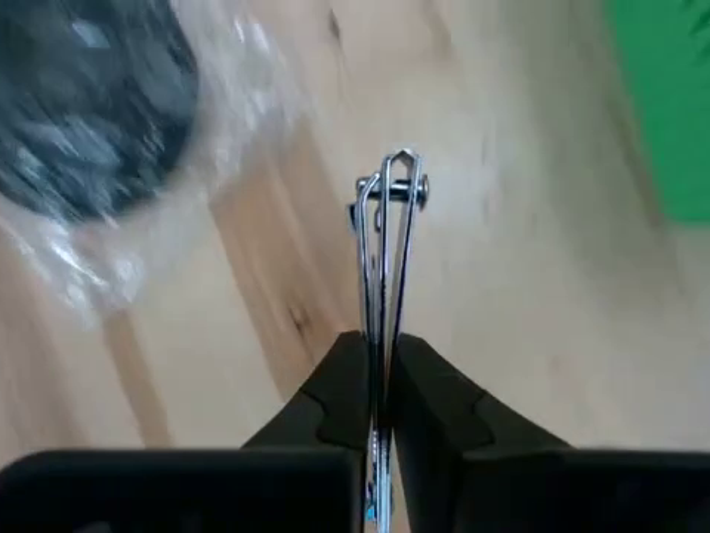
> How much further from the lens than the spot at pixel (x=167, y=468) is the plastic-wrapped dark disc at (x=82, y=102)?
About 0.105 m.
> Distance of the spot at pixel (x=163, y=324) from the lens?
About 0.142 m.
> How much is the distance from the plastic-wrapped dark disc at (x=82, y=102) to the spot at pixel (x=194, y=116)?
About 0.033 m.
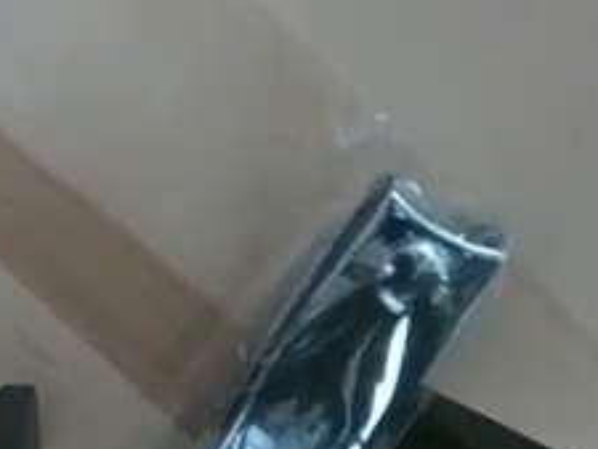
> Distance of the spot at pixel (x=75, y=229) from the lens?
About 0.102 m.
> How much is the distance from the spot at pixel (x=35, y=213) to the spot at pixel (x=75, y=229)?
About 0.005 m.
